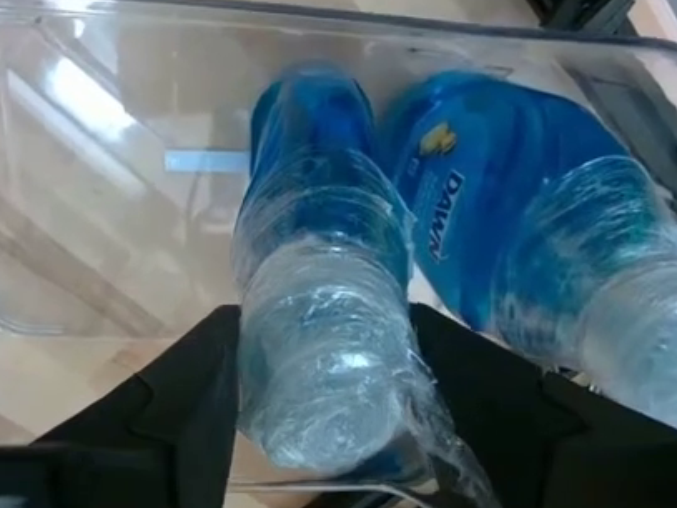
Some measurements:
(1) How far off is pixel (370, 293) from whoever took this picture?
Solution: 0.092 m
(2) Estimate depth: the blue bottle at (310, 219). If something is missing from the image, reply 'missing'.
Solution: 0.107 m
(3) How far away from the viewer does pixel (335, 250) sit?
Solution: 0.099 m
